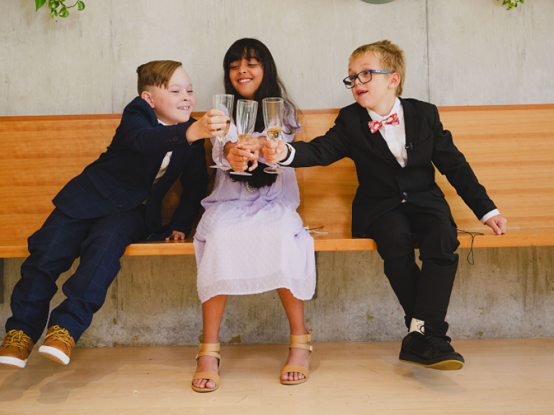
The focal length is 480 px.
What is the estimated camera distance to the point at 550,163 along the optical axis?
2.25 metres

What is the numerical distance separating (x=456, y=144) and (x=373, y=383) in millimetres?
1143

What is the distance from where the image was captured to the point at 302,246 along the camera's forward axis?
5.67 feet

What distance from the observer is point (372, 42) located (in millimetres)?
2348

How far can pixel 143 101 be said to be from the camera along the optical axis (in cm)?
187

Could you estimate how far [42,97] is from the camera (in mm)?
2272

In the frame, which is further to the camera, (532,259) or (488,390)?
(532,259)

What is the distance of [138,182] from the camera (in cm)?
190

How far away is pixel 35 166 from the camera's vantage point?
84.3 inches

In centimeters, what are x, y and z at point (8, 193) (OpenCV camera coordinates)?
(-124, -6, 213)

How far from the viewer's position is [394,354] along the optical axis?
2.07 m

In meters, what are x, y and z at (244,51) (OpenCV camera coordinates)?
(-0.14, -0.68, 2.06)

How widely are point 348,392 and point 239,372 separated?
0.44 meters

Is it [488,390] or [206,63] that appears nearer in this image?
[488,390]

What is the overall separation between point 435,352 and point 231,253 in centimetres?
74

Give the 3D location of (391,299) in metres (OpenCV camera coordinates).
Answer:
(0.56, 0.45, 2.34)

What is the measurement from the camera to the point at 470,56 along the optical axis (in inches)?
93.2

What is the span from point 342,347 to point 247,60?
1.35 m

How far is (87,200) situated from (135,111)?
0.40m

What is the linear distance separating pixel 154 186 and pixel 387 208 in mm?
952
